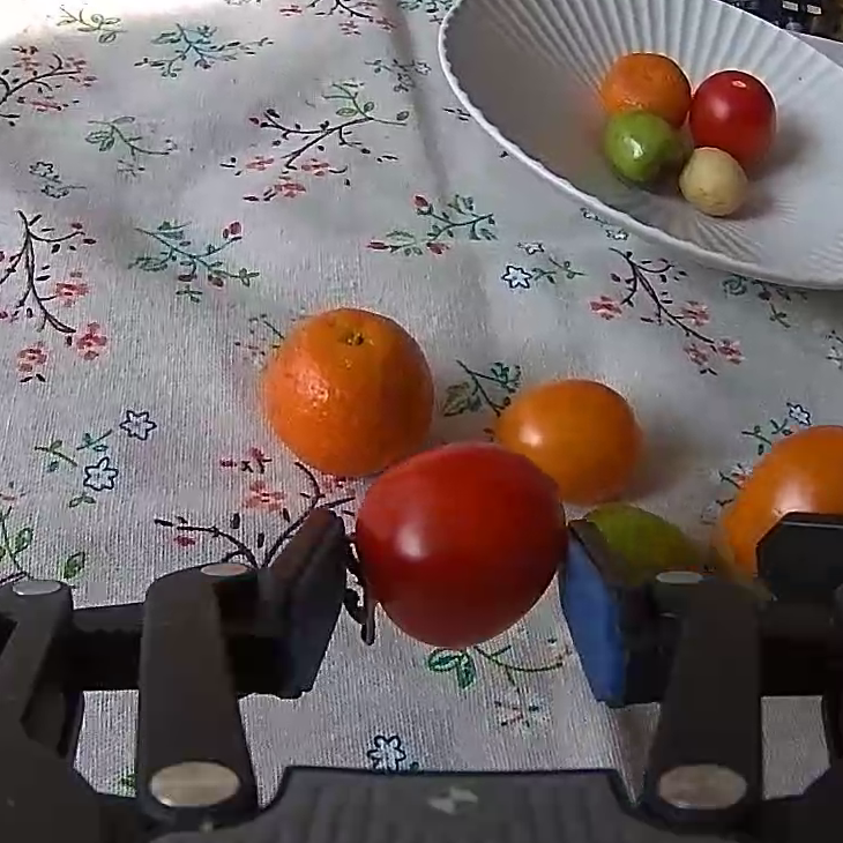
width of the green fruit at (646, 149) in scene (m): 0.03
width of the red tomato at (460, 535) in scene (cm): 3
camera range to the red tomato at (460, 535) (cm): 13
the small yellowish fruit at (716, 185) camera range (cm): 31
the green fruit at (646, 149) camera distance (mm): 305
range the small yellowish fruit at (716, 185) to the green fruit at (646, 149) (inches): 1
